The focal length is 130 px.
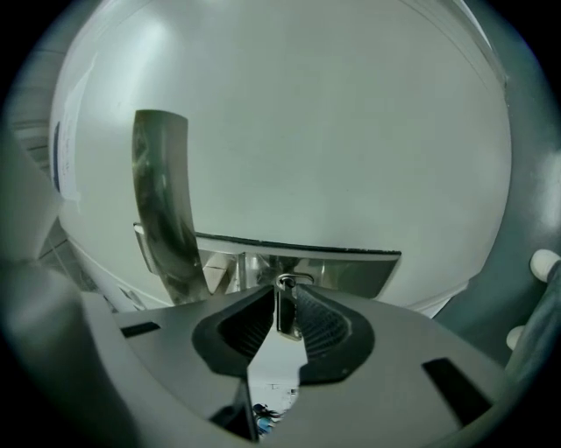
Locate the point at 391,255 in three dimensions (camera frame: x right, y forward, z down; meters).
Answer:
(0.133, 0.132, 0.041)

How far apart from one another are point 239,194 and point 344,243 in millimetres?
108

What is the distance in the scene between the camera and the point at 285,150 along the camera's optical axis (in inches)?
3.72

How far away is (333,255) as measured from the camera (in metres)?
0.13

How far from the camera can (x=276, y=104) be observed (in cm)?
8.1

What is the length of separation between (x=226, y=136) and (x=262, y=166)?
38 mm

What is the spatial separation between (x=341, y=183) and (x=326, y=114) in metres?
0.06

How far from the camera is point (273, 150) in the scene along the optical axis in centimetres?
9.5

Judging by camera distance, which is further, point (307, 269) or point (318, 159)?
point (307, 269)

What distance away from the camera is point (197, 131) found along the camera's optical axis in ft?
0.28

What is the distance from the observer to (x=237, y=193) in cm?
10.7

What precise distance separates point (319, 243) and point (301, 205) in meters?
0.04

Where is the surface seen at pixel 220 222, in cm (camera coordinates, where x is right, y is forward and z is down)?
(-5.7, 11.7, 0.1)

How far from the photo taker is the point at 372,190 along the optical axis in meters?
0.10

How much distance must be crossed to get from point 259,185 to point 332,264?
0.11 metres

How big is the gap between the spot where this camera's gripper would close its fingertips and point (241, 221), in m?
0.06

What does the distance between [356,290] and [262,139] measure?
19.9cm

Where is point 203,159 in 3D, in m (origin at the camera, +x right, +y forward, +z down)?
(-0.065, 0.096, -0.052)

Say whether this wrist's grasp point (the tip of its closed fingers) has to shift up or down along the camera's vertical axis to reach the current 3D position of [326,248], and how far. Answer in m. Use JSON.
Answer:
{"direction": "up", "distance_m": 0.027}

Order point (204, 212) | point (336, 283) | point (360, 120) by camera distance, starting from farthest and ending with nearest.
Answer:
point (336, 283) > point (204, 212) > point (360, 120)

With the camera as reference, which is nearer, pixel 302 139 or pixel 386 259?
pixel 302 139

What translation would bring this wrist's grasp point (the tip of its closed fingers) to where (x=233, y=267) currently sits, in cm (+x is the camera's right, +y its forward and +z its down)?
(-4.4, 2.7, -0.4)

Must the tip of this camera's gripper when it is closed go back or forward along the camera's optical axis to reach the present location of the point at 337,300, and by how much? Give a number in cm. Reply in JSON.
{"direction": "back", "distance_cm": 3.2}

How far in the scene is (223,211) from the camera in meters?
0.11

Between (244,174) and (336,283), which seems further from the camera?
(336,283)

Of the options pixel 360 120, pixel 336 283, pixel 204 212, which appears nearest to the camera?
pixel 360 120

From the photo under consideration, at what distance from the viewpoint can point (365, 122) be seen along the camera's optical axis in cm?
8.3
